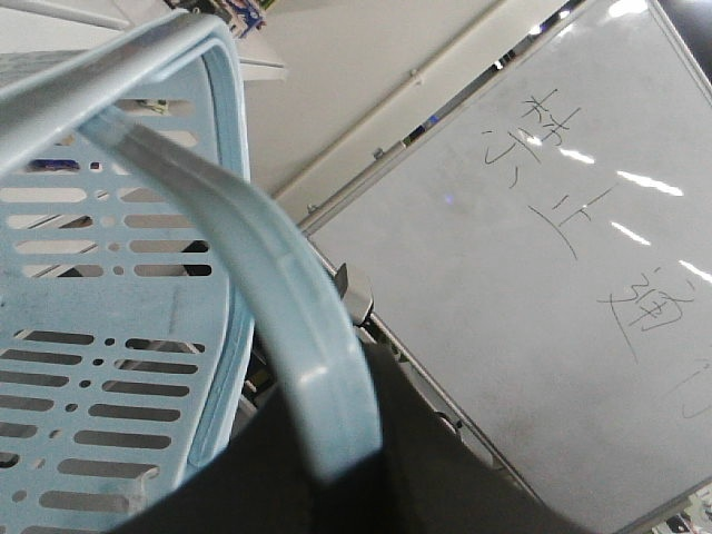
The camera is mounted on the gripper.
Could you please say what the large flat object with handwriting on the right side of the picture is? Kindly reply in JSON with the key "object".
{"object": "whiteboard"}
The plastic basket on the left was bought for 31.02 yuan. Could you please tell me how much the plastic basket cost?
31.02 yuan
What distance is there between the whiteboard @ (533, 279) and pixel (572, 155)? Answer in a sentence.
The estimated distance from pixel (572, 155) to the whiteboard @ (533, 279) is 0.29 m.
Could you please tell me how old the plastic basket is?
I'm sorry, but I can't tell the basket's age from the photo.
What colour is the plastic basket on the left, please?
Light blue
